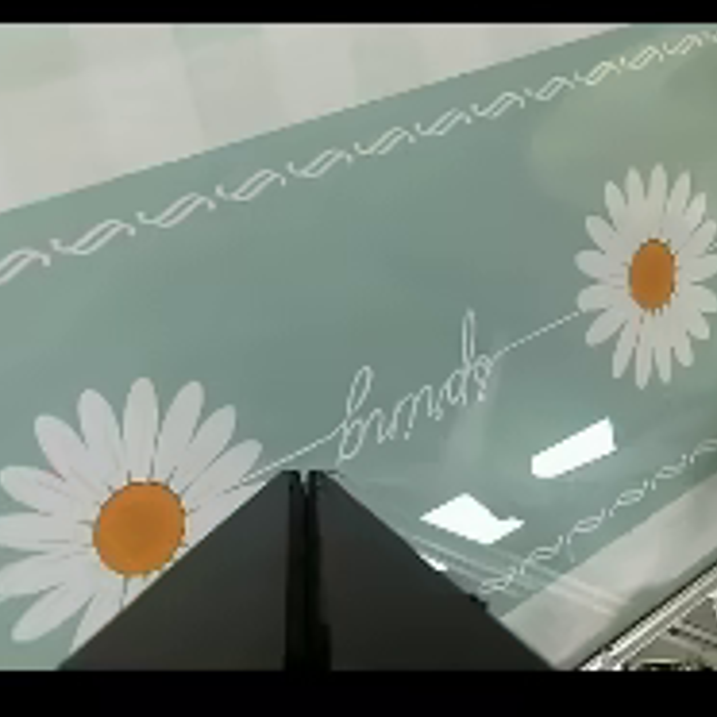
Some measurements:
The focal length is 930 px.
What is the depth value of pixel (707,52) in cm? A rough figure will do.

That's 51 cm.

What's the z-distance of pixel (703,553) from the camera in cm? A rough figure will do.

Depth: 55 cm.

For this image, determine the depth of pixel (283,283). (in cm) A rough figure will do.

Pixel (283,283) sits about 38 cm away.

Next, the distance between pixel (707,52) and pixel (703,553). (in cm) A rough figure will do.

I'd say 28 cm.

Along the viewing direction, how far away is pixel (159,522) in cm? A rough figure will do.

About 36 cm.

